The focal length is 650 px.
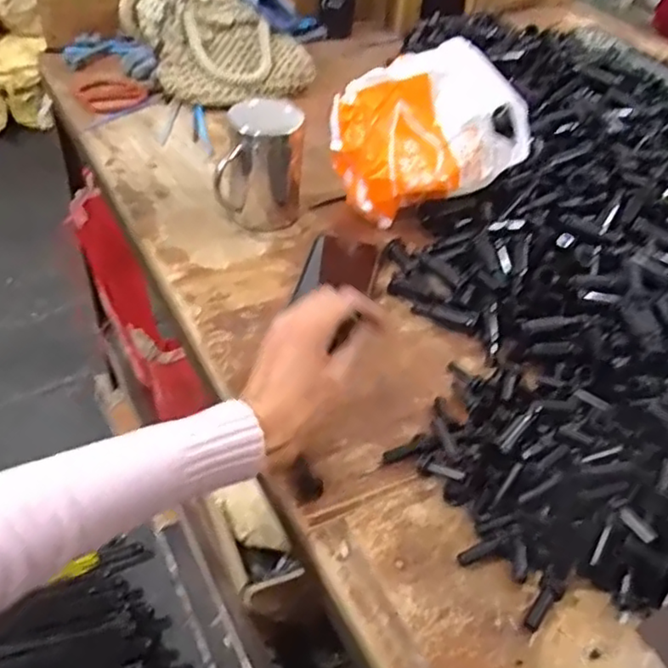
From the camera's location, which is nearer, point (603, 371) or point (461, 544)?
point (461, 544)

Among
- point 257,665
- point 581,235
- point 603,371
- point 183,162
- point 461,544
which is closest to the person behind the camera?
point 461,544

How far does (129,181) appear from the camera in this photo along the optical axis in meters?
0.75

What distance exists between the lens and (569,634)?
1.403ft

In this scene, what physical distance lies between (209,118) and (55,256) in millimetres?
965

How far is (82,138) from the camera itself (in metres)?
0.83

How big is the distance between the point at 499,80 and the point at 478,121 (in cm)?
5.2

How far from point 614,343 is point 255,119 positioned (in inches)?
15.88

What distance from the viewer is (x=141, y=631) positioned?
1.02m

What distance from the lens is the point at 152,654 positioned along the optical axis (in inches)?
40.26

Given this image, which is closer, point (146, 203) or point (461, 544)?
point (461, 544)

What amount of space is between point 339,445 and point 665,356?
0.30m

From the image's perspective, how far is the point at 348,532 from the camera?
46.6 cm

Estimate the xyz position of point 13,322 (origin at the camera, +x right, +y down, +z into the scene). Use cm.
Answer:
(-77.2, -2.8, 155.5)

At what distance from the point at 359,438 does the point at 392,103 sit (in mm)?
345

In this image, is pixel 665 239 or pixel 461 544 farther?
pixel 665 239

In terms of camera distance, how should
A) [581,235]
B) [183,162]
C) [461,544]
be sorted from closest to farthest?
[461,544], [581,235], [183,162]

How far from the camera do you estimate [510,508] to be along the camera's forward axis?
474 millimetres

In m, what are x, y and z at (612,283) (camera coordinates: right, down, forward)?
(0.262, -0.048, 0.608)

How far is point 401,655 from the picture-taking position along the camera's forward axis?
0.41 m

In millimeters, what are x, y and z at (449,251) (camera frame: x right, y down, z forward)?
(125, -89, 703)

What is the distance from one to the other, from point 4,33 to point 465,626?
208.7 centimetres

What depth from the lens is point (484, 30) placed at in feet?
3.44
